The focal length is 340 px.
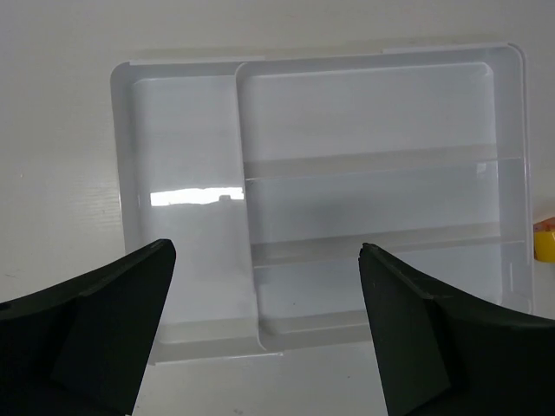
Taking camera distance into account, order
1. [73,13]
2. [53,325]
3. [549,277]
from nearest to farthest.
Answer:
[53,325] < [73,13] < [549,277]

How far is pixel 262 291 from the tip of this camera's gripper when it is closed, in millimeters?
206

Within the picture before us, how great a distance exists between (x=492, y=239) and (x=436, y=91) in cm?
16.4

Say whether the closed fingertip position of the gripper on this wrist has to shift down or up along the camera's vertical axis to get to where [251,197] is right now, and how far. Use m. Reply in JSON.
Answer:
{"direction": "up", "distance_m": 0.030}

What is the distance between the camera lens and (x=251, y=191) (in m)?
0.34

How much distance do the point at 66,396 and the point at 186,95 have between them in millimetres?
299

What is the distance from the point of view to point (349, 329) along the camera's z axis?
352 mm

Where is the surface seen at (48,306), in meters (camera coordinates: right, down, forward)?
(-0.051, 0.021, 0.075)

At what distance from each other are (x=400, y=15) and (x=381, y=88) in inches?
3.02

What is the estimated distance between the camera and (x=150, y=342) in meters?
0.13

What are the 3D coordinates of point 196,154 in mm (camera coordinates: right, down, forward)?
(-80, -55, 334)

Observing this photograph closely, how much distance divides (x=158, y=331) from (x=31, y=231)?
15.8 cm

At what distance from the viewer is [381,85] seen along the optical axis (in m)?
0.34

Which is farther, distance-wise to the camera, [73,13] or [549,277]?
[549,277]

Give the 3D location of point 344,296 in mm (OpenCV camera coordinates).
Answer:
(69, 88, 350)

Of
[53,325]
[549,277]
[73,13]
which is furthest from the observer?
[549,277]

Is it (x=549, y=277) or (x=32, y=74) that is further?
(x=549, y=277)

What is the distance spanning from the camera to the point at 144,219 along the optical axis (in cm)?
33.5

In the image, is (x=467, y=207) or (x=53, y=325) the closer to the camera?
(x=53, y=325)

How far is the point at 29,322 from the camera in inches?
2.52

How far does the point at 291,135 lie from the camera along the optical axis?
0.34 meters

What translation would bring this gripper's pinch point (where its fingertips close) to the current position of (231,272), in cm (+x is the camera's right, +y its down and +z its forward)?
(-4.0, 4.5, 19.4)

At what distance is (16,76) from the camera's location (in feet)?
1.05

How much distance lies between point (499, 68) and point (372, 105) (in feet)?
0.42

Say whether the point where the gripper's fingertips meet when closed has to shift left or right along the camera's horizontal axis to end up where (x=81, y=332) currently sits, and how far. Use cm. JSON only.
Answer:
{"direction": "left", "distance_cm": 4.1}

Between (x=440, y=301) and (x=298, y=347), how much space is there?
28.3cm

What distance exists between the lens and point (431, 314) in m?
0.08
